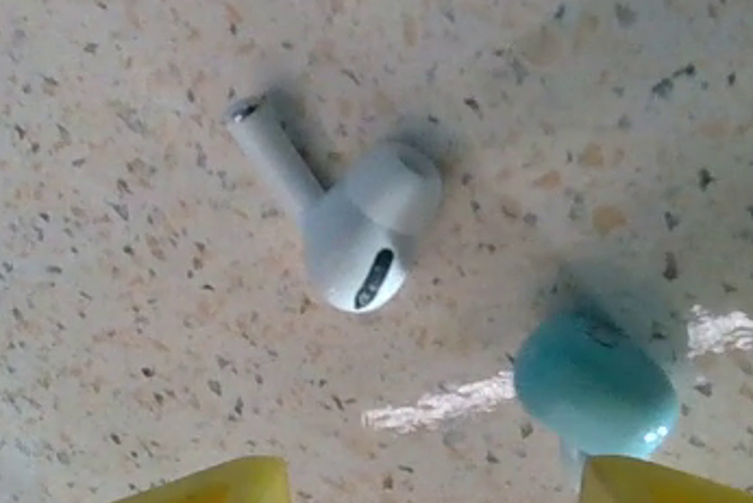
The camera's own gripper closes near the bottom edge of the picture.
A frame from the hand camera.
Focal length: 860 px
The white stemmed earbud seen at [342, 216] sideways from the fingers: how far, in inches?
It's 0.5 inches left.
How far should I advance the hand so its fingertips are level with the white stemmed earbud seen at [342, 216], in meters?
0.033 meters ahead.
